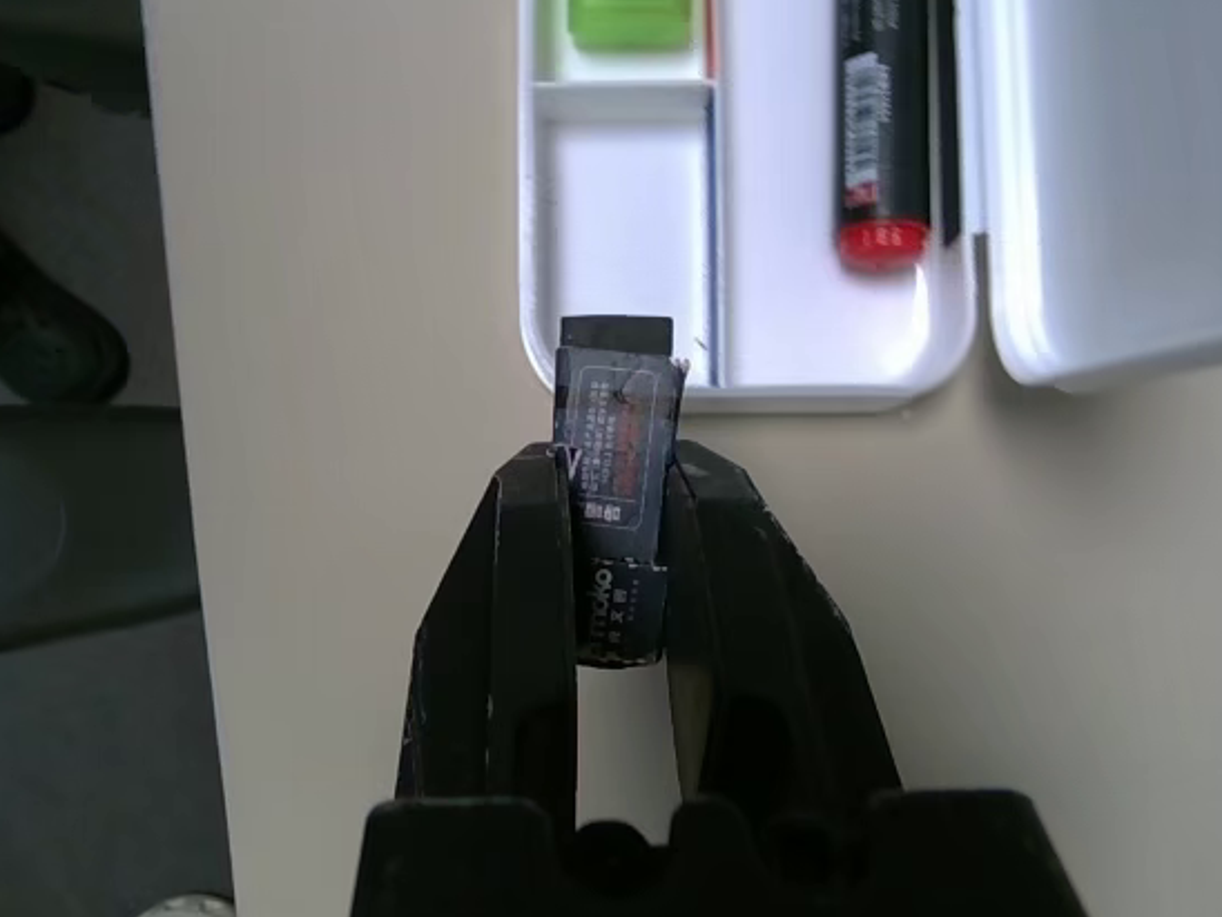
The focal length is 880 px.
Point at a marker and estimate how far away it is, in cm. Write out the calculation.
Position in the image: (884, 150)
Endpoints: (839, 80), (926, 80)
Span in the image = 926 − 839 = 87 px
Physical span ≈ 1.6 cm
Depth = focal length × physical span ÷ span in the image = 880 × 1.6 ÷ 87 = 16.2 cm
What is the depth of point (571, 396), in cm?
11.3
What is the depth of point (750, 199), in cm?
17.5
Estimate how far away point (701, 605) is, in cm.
8.9
